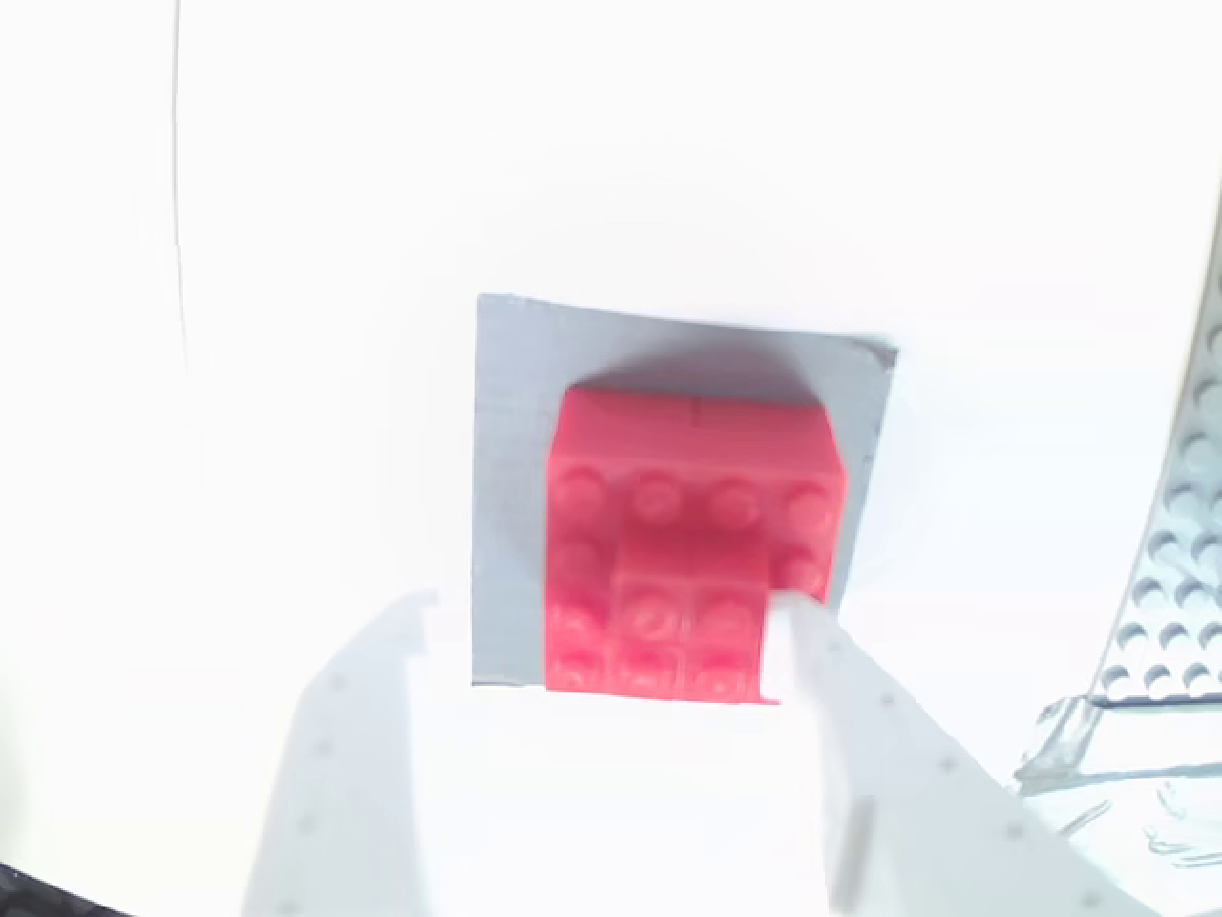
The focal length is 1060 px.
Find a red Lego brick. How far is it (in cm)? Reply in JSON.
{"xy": [690, 505], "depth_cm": 11.0}
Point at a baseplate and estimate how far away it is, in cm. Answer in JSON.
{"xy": [537, 348], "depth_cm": 12.6}
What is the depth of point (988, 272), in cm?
12.0
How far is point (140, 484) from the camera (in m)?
0.136
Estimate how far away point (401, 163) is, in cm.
11.6
